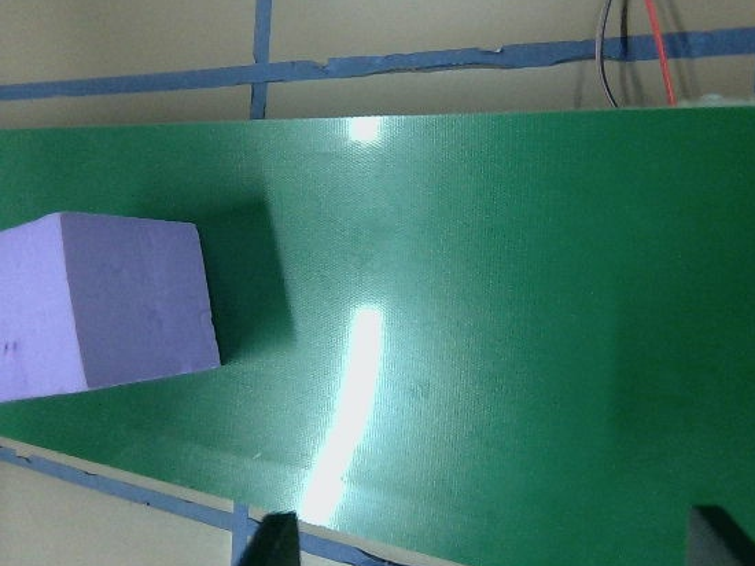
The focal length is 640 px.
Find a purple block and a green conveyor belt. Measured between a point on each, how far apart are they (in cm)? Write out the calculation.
Purple block: at (105, 304), depth ≈ 21.2 cm
Green conveyor belt: at (516, 338), depth ≈ 20.4 cm
Offset across the image ≈ 13.7 cm
Depth offset = 21.2 - 20.4 = 0.8 cm
Distance = √(offset across the image² + depth offset²) = √(13.7² + 0.8²) = 13.7 cm
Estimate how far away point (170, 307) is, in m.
0.24
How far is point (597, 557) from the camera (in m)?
0.20
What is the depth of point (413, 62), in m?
0.29
